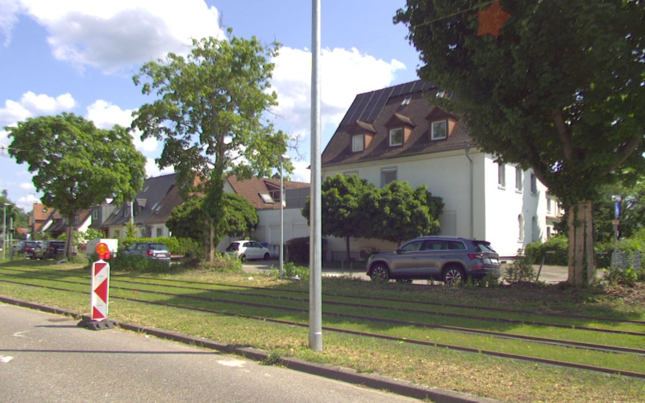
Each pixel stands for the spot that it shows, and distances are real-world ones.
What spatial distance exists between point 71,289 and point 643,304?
21.6 m

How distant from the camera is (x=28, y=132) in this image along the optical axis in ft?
107

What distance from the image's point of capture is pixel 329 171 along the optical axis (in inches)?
1313

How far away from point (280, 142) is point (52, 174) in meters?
19.4

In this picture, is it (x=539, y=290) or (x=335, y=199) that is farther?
(x=335, y=199)

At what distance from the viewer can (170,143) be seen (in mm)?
25529

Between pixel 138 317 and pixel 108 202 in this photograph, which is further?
pixel 108 202

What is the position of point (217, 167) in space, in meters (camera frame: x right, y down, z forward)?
(-5.92, -1.87, 27.69)

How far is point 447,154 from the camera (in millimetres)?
27726

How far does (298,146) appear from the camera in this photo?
23157 millimetres

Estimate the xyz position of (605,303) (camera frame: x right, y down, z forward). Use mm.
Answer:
(6948, 2451, 11854)

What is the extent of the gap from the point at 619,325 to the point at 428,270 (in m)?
6.27

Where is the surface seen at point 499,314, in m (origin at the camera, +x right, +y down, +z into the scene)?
(4.31, 2.66, 11.72)

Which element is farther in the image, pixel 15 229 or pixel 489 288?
pixel 15 229

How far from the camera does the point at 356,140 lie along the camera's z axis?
3323 centimetres

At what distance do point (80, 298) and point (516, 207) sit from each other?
2415cm

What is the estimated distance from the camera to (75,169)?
108ft

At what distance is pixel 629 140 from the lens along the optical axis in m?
11.3

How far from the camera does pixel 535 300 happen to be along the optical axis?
42.6ft

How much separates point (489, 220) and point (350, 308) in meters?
15.5

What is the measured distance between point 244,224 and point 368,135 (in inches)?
496

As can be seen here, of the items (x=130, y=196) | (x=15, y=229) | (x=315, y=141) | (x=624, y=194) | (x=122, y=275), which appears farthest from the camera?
(x=15, y=229)

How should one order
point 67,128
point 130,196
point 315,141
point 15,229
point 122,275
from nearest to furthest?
1. point 315,141
2. point 122,275
3. point 67,128
4. point 130,196
5. point 15,229
